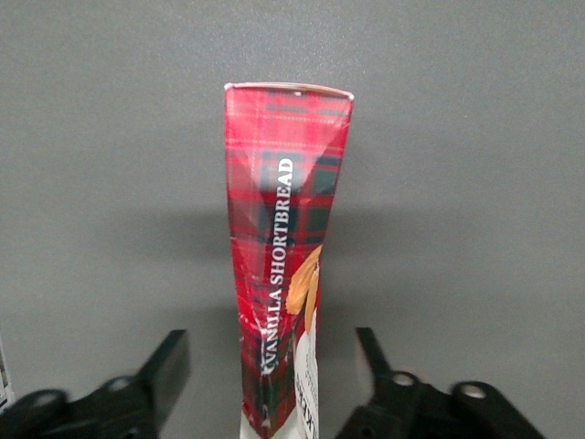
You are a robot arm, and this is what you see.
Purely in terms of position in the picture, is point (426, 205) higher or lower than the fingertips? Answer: higher
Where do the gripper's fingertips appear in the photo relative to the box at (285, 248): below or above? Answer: below
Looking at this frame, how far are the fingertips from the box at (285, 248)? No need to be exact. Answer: roughly 7 cm
